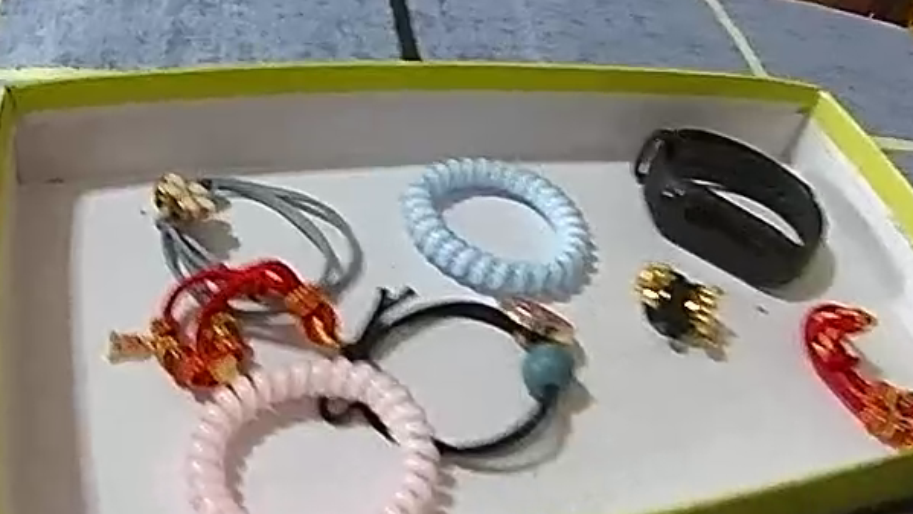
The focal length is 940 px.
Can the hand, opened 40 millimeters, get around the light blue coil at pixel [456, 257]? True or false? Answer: false
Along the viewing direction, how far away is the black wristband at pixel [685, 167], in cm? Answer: Approximately 29.6 centimeters.
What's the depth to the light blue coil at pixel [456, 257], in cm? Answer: 25.1 centimeters, roughly.
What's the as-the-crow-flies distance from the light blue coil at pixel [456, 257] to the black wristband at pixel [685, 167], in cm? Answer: Somewhere around 9.9 centimeters.
